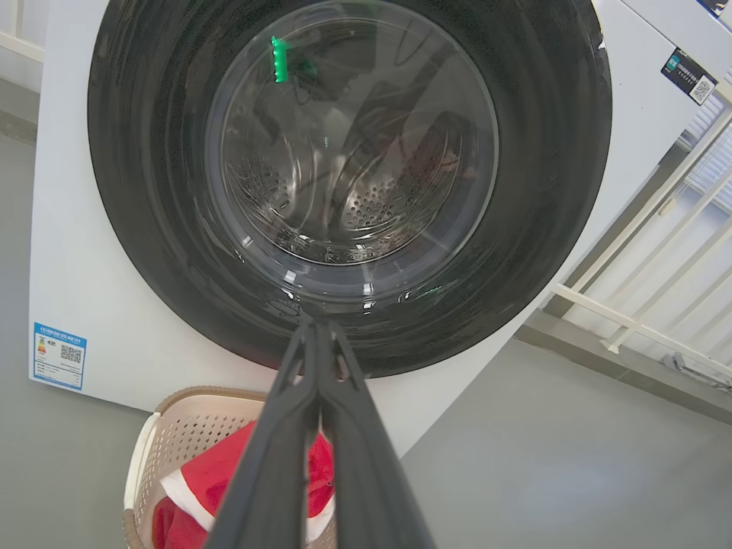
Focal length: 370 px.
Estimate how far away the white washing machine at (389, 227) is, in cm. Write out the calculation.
Real span ≈ 62.8 cm
Edge pixels: (33, 227), (606, 227)
Span in pixels = 606 − 33 = 573 px
Depth = focal length × real span ÷ span in pixels = 370 × 62.8 ÷ 573 = 40.6 cm
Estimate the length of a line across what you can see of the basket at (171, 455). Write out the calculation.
Real span ≈ 17.6 cm
Edge pixels: (123, 516), (225, 389)
Span in pixels = √((225 − 123)² + (516 − 389)²) = 163 px
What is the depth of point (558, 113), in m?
0.31
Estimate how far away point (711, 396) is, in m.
1.44
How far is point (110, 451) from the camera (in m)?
0.47
